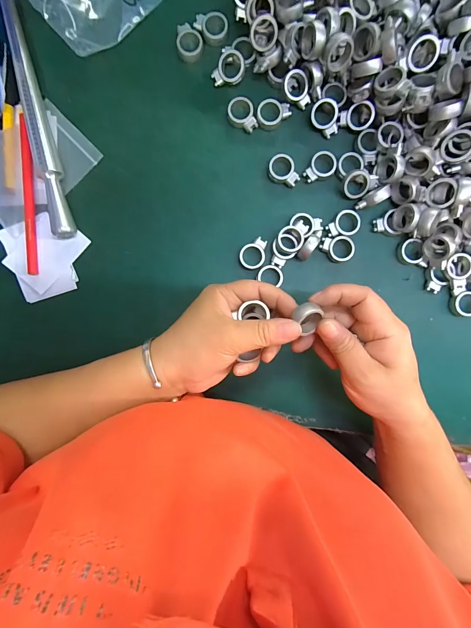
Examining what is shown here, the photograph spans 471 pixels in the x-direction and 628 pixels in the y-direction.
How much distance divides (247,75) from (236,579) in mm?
405

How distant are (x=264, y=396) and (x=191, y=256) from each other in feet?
0.551

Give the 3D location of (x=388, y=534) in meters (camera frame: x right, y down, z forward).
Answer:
(0.095, 0.138, 0.184)

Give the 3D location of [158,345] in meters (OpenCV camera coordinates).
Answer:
(-0.059, 0.024, 0.223)

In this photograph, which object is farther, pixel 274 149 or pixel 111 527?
pixel 274 149

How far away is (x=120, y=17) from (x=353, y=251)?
32.8 centimetres

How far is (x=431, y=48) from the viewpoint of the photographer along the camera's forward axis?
26.7 centimetres

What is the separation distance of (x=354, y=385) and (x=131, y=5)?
0.409m

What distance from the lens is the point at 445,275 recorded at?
0.297 meters

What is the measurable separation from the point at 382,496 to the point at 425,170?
0.930 ft

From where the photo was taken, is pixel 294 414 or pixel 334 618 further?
pixel 294 414

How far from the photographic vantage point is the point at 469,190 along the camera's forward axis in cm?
25.9

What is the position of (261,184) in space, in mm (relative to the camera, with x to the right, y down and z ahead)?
(27, -134, 304)

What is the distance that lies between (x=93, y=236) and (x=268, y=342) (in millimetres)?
219

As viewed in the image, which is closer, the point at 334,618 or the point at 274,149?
the point at 334,618

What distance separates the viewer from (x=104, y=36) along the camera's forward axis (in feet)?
0.963

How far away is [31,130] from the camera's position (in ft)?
0.921

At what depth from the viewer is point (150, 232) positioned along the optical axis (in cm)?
30.6

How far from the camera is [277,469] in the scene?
197 mm

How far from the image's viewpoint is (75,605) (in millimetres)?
102

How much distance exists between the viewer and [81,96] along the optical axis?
0.986 feet
